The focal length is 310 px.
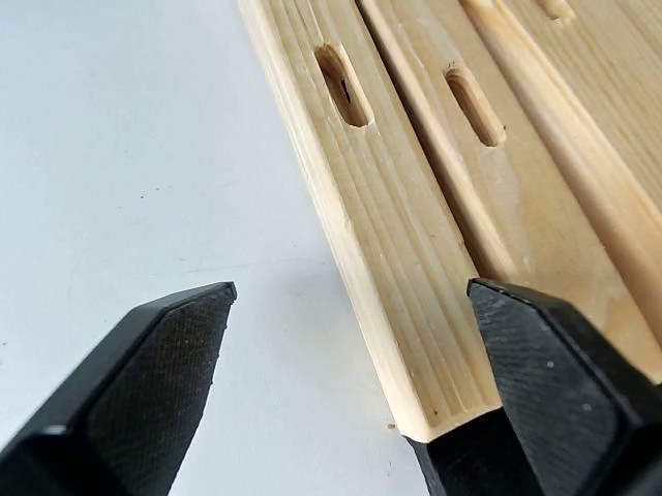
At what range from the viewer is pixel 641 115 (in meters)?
0.123

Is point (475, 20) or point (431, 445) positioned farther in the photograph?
point (475, 20)

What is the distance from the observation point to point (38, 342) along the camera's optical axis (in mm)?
113

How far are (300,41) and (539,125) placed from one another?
0.101m

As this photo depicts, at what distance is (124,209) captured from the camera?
0.426 ft

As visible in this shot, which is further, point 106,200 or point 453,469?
point 106,200

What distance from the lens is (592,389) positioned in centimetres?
5.4

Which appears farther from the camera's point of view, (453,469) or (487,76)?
(487,76)

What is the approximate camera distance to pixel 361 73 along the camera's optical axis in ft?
0.398

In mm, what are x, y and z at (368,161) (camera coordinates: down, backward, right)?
(-38, -113, 10)

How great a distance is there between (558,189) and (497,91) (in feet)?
0.150

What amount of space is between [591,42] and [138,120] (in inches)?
7.90

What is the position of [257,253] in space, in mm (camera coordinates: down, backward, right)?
(-6, -130, -35)

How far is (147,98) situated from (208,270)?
0.293ft

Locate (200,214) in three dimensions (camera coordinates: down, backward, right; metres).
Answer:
(-0.023, -0.133, -0.059)

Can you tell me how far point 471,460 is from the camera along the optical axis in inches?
3.60

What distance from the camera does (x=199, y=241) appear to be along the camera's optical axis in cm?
12.9

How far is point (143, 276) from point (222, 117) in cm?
8.0

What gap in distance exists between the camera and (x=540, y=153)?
0.119 m

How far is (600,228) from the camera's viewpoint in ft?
0.391

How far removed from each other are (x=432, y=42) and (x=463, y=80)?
2.0 centimetres
